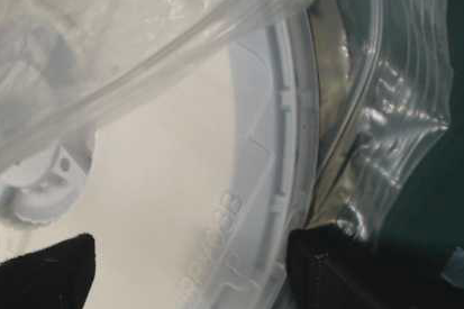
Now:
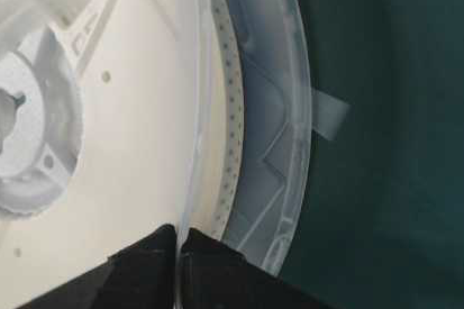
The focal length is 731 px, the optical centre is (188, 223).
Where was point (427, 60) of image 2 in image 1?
out of view
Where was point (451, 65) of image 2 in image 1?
out of view
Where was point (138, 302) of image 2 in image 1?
on the gripper
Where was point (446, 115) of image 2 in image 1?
out of view
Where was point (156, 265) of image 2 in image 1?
on the gripper
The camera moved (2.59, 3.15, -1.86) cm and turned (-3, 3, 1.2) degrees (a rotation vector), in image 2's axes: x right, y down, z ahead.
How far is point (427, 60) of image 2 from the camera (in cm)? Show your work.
In image 1: out of view, so can't triangulate
Depth ≈ 14.6 cm
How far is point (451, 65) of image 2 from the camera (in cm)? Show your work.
In image 1: out of view, so can't triangulate
Depth ≈ 14.4 cm
